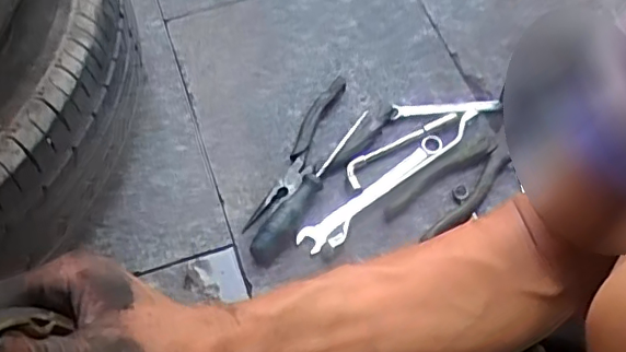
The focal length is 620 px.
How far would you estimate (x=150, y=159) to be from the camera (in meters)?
0.654

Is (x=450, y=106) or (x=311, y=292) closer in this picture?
(x=311, y=292)

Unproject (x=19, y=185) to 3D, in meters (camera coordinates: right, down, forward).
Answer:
(-0.222, 0.007, 0.471)

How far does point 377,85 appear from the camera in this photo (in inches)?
27.26

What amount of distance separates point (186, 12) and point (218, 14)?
38 mm

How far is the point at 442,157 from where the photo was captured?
0.627 meters

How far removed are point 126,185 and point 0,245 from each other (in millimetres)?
163

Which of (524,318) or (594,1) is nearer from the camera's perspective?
(524,318)

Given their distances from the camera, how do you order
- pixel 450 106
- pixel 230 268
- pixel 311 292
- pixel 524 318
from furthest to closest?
pixel 450 106 > pixel 230 268 > pixel 524 318 > pixel 311 292

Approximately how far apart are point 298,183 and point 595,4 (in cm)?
40.7

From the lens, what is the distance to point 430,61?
2.293 ft

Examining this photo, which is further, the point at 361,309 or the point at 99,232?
the point at 99,232

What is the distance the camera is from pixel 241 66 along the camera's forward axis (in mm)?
714

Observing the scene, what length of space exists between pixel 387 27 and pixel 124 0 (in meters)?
0.300

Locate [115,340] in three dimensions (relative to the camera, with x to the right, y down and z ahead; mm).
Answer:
(-81, 68, 256)

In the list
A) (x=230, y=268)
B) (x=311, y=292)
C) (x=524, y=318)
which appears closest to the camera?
(x=311, y=292)

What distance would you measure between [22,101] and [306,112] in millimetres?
291

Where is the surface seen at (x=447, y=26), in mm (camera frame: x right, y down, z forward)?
(155, -173, 723)

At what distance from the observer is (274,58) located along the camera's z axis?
0.708 metres

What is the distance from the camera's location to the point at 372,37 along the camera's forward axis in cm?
72.2

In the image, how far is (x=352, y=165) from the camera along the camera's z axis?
0.635m

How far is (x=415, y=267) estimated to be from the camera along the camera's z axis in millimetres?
375

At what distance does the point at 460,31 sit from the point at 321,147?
0.727 ft
